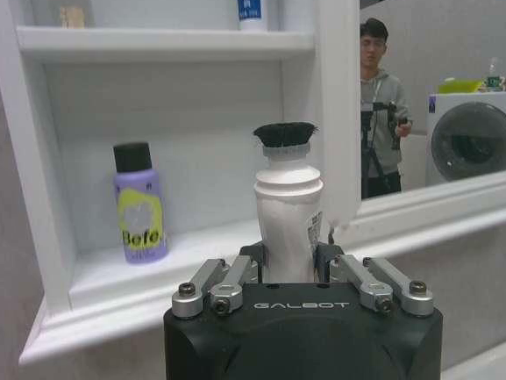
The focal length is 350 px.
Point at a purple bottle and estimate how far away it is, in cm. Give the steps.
Location: (137, 182)
Edges: (131, 143), (145, 262)
Size in the image = √((145 - 131)² + (262 - 143)²) = 120 px
Physical size ≈ 11.9 cm
Depth = focal length × physical size / size in the image = 350 × 11.9 / 120 = 34.7 cm
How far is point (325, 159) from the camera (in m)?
0.361
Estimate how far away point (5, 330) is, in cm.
36.8
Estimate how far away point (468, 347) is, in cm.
71.5
